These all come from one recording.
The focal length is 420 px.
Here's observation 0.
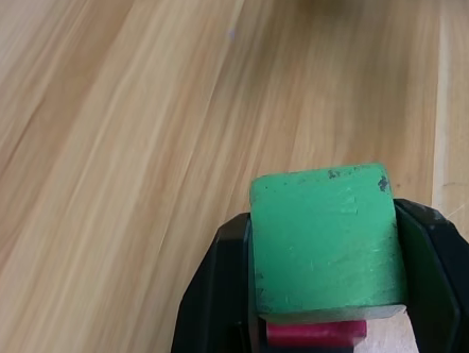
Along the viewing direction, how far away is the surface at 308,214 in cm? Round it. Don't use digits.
twelve centimetres
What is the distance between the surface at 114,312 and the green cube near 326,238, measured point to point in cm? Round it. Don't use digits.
fourteen centimetres
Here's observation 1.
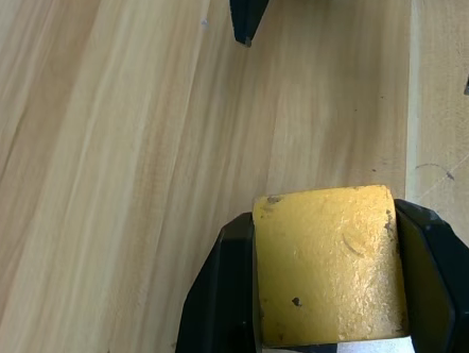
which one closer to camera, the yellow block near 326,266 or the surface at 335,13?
the yellow block near 326,266
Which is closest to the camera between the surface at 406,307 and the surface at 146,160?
the surface at 406,307
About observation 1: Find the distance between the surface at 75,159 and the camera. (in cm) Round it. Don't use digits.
twenty-seven centimetres
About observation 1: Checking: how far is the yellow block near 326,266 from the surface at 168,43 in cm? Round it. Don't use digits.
twenty-one centimetres
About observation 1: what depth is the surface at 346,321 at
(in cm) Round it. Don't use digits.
eleven centimetres
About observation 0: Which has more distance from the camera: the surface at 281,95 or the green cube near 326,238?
the surface at 281,95
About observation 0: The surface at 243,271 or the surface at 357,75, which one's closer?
the surface at 243,271
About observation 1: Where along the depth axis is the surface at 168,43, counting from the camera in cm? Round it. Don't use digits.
twenty-eight centimetres
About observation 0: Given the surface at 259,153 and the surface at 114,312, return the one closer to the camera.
the surface at 114,312
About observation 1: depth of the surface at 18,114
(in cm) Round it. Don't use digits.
twenty-eight centimetres
